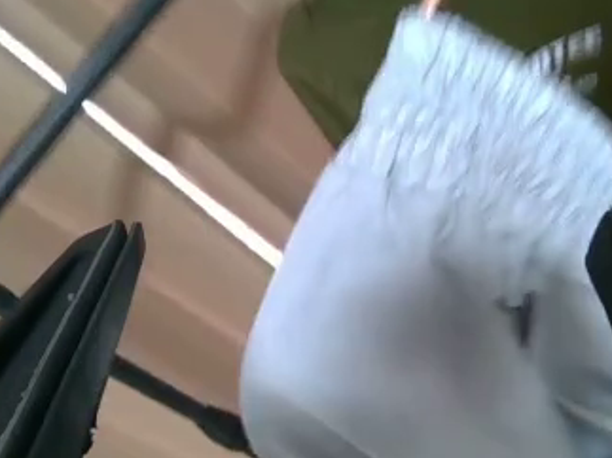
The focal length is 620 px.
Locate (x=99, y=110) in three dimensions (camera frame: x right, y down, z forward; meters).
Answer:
(-0.182, -0.104, 0.555)

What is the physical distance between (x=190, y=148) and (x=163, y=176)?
4.0 centimetres

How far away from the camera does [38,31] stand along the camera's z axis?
51.9 cm

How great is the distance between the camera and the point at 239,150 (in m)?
0.640

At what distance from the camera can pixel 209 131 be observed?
0.618 metres

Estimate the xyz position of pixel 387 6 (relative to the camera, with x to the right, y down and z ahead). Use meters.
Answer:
(0.064, -0.172, 0.485)

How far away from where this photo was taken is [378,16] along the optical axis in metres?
0.490

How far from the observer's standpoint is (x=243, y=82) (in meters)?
0.617

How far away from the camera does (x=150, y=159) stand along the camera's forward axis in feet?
1.922

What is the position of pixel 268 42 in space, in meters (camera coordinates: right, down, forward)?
(-0.037, -0.183, 0.618)

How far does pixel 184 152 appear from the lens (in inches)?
23.95

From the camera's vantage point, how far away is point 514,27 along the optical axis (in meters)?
0.475

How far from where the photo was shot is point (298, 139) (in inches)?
26.00
